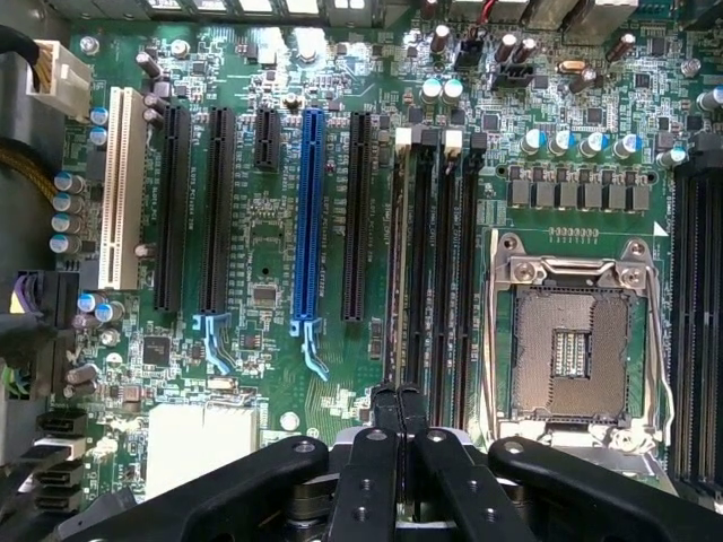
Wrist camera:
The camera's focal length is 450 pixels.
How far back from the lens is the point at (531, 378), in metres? 0.19 metres.
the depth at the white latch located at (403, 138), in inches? 7 inches.
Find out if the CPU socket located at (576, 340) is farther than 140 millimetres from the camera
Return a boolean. True
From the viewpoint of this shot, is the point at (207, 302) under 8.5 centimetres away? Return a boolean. False
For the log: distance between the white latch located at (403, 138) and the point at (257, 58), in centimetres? 8 centimetres.
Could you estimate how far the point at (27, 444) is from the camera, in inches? 8 inches.
